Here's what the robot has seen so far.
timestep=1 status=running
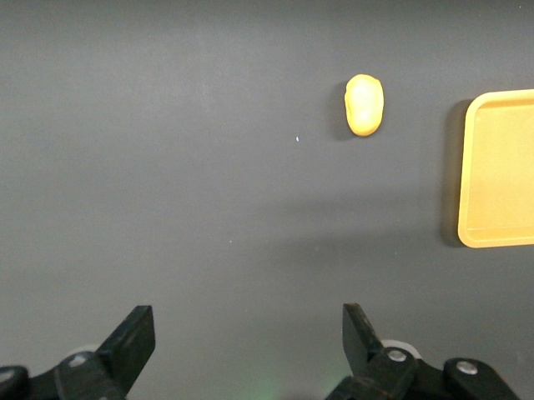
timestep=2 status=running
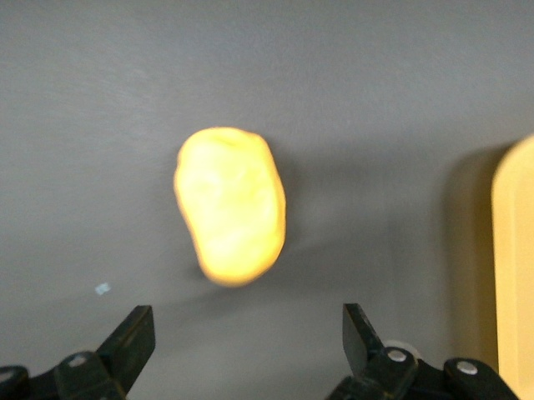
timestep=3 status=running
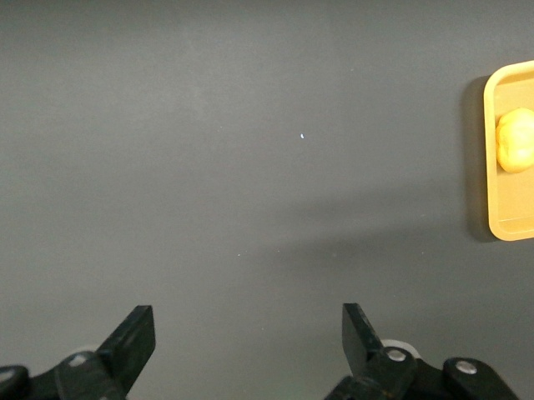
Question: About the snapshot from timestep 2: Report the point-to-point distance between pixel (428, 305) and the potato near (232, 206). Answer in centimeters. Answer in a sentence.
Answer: The straight-line distance between pixel (428, 305) and the potato near (232, 206) is 17.2 cm.

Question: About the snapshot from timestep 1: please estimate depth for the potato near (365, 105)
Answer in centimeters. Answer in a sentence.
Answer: The potato near (365, 105) has a depth from the camera of 49.8 cm.

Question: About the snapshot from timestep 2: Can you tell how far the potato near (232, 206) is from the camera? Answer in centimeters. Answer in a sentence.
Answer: The potato near (232, 206) has a depth from the camera of 18.2 cm.

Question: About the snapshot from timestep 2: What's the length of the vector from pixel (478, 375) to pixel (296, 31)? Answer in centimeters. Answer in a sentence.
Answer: The distance from pixel (478, 375) to pixel (296, 31) is 19.9 cm.

